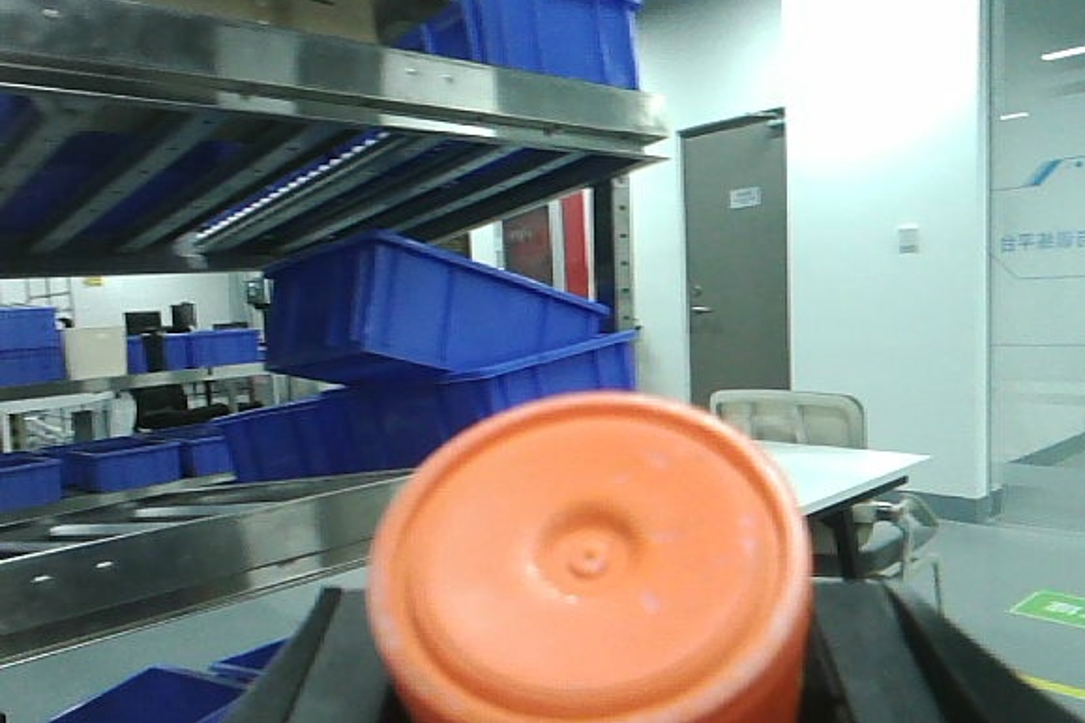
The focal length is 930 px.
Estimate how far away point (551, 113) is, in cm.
106.5
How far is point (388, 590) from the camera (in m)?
0.09
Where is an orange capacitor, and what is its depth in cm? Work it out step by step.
Location: (591, 609)
Edge pixels: (371, 632), (808, 632)
Size in the image = 808 − 371 = 437 px
Physical size ≈ 4.1 cm
Distance from the camera = focal length × physical size / size in the image = 930 × 4.1 / 437 = 8.7 cm
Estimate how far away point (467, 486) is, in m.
0.10
